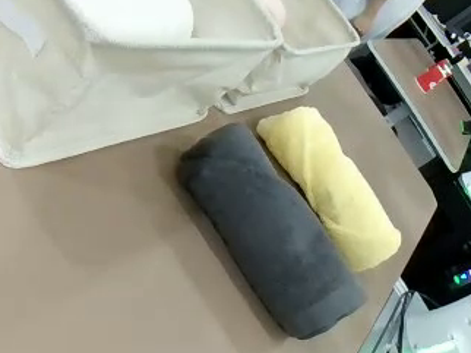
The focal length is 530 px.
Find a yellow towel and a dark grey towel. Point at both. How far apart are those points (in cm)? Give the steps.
Yellow towel: at (299, 135), depth ≈ 62.2 cm
Dark grey towel: at (283, 249), depth ≈ 46.7 cm
Gap across the image ≈ 13.5 cm
Depth gap = 62.2 − 46.7 = 15.5 cm
Distance = √(gap across the image² + depth gap²) = √(13.5² + 15.5²) = 20.6 cm
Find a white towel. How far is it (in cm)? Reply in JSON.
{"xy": [123, 10], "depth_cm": 43.9}
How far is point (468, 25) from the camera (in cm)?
384.3
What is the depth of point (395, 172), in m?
0.978
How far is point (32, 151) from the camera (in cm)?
38.0
